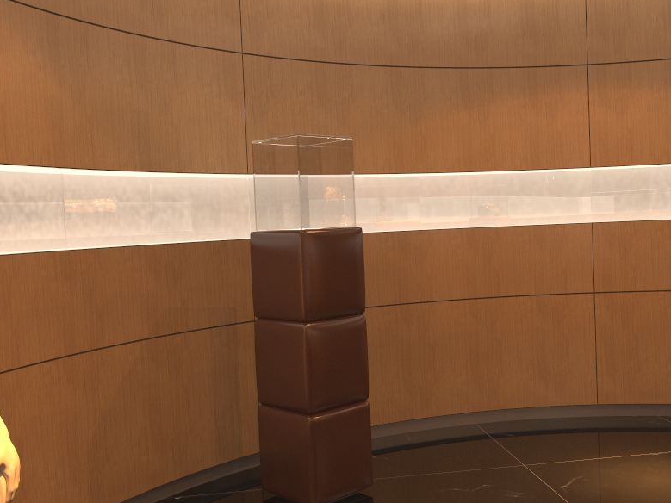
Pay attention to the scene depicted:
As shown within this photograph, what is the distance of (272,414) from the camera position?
13.8ft

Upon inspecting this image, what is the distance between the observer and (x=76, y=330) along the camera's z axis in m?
3.82

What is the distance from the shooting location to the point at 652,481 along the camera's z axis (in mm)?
4252

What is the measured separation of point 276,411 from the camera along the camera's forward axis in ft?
13.8

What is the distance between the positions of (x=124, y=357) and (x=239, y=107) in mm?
1669

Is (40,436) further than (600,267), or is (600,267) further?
(600,267)

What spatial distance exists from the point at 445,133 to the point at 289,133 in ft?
3.90

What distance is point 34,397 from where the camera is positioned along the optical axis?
3.57 metres

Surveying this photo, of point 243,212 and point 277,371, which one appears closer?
point 277,371

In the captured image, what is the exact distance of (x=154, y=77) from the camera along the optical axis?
14.1 feet

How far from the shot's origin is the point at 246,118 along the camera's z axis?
187 inches

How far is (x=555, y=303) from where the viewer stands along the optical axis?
5586mm

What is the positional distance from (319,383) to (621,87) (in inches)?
126

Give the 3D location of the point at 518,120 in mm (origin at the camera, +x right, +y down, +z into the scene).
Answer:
(1336, -956, 5523)

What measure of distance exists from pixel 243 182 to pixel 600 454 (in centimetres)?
282

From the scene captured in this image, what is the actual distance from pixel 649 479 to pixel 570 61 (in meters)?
2.94

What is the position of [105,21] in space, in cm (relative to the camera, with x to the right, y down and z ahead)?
(-120, -120, 402)

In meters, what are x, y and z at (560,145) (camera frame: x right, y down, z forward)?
(1.64, -0.78, 5.54)

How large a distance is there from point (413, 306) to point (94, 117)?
2.55 metres

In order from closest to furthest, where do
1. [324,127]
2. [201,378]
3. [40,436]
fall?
[40,436]
[201,378]
[324,127]

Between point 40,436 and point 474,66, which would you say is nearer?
point 40,436

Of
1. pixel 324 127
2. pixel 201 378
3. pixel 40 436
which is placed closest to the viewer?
pixel 40 436

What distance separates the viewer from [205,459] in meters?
4.54
